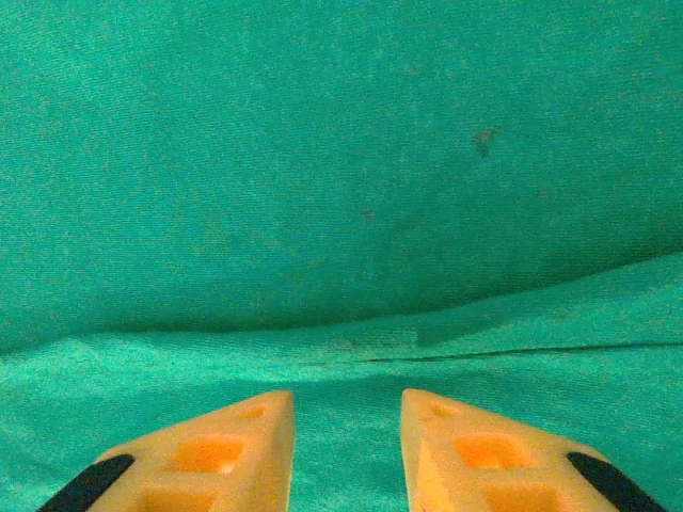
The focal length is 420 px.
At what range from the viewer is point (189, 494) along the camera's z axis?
57 mm

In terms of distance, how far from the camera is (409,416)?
0.08 metres

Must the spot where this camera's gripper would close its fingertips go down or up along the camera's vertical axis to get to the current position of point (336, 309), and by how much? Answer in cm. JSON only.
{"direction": "up", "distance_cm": 1.9}

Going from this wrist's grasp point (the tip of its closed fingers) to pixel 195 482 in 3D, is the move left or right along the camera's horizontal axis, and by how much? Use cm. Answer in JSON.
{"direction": "left", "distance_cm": 2.1}

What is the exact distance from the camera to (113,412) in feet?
0.50

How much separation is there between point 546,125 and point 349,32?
0.05 m

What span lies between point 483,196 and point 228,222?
7.0 cm

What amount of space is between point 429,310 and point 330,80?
0.207 ft

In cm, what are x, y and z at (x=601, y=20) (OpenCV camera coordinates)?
(5.2, -4.7, 8.4)

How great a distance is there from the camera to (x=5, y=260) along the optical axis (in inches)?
5.99

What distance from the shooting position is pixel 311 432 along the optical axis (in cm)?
12.7

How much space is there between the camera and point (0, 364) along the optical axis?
0.16 m

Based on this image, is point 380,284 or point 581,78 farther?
point 380,284

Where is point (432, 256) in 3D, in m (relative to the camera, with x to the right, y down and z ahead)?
(0.022, 0.001, 0.105)

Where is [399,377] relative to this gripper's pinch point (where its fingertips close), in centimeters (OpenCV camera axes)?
(1.4, -0.1, 2.0)

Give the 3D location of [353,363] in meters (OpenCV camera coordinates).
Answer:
(0.002, 0.031, 0.116)

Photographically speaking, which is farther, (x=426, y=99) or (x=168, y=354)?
(x=168, y=354)

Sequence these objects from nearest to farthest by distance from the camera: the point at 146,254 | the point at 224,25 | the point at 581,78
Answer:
the point at 581,78, the point at 224,25, the point at 146,254

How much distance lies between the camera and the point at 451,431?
0.07 meters

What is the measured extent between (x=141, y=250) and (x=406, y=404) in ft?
0.32

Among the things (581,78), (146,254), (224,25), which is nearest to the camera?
(581,78)

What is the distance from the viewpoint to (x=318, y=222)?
0.11 meters

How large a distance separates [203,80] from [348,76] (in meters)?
0.04

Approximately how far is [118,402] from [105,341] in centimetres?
2.4

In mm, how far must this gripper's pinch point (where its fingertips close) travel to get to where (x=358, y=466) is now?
43

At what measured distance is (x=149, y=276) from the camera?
0.13 metres
